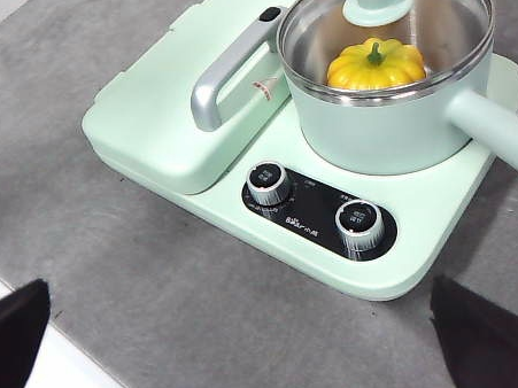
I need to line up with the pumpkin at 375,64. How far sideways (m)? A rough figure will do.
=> Right by 0.11 m.
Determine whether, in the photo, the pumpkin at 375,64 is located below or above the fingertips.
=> Above.
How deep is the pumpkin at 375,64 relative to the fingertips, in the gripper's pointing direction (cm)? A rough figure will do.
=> Approx. 32 cm.
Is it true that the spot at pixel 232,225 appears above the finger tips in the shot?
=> Yes.
